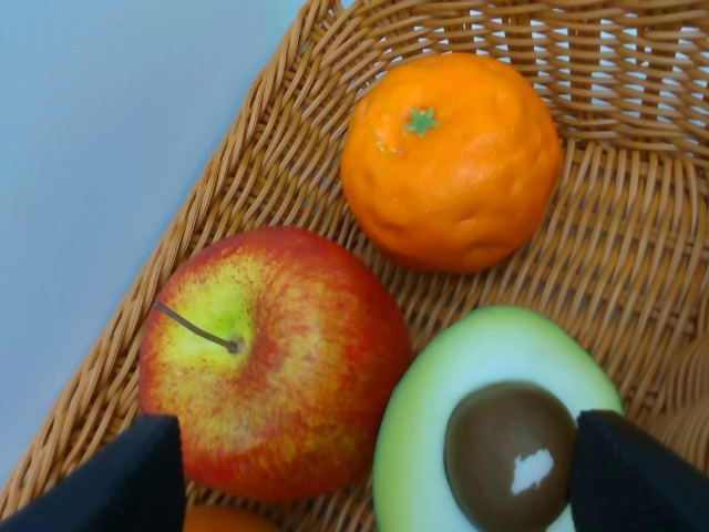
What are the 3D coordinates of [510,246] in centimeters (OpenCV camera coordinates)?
(4.5, -0.5, 19.6)

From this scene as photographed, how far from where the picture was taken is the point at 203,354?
17.5cm

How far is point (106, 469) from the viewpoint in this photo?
0.300ft

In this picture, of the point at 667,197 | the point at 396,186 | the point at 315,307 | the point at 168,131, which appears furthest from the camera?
the point at 168,131

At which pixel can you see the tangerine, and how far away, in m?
[453,161], 0.182 m

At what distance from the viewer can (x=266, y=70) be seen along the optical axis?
0.235 meters

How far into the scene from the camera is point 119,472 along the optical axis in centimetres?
9.0

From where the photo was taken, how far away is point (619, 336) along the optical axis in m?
0.199

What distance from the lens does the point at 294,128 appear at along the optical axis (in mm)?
236

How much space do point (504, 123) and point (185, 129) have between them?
114 mm

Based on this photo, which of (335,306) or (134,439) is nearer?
(134,439)

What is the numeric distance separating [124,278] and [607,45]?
17.1 centimetres

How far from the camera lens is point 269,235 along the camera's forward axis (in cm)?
18.4

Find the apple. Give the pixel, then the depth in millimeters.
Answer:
[278, 359], 164 millimeters

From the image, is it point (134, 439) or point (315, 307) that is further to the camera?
point (315, 307)

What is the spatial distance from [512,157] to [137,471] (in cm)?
12.7

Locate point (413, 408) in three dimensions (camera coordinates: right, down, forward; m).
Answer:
(0.014, 0.035, 0.162)

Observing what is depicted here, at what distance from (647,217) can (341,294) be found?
103mm

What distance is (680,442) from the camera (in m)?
0.164
